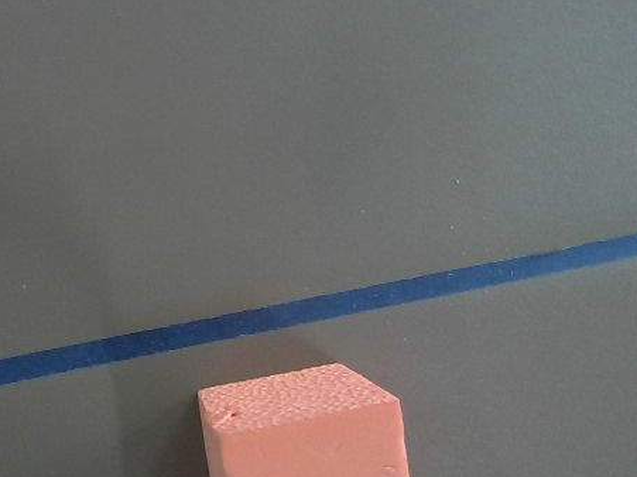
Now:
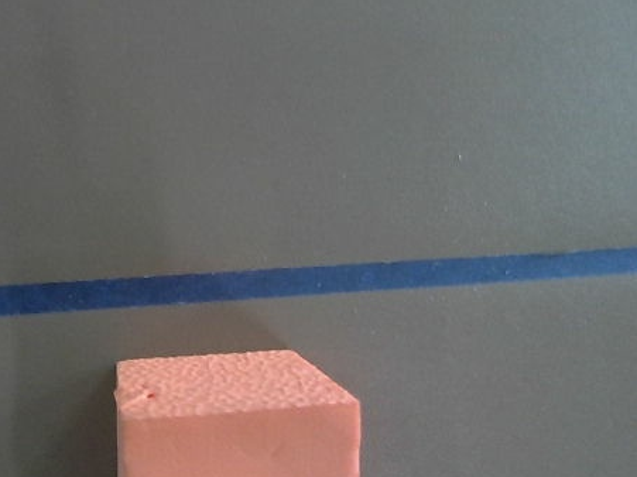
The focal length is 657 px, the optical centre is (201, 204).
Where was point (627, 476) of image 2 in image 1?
out of view
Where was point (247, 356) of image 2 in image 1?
[304, 373]
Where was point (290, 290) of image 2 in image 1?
[331, 312]
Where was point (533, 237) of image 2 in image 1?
[530, 241]
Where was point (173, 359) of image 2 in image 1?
[242, 382]
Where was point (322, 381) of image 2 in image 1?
[368, 386]
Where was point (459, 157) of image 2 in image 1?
[457, 182]
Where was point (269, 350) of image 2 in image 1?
[320, 366]
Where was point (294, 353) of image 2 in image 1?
[342, 365]
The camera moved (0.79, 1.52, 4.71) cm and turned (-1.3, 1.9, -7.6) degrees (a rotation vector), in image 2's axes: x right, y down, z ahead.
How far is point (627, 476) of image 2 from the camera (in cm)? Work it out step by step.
Match in image 1: out of view, so can't triangulate
Depth ~ 24.1 cm
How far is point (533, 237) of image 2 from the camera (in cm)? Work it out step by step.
Match in image 1: (530, 241)
Lens distortion: small
With the camera's turn undone = (530, 241) rotated by (1.3, -1.9, 7.6) degrees = (496, 267)
Parallax in x = 496 - 533 = -37 px
Pixels from centre = 496 - 201 = 295 px
Depth = (focal length * move right - pixels from centre * move ahead) / parallax = (657 * 0.79 - 295 * 4.71) / (-37) = (519.03 - 1389.45) / (-37) = -870.42 / (-37) = 23.5 cm
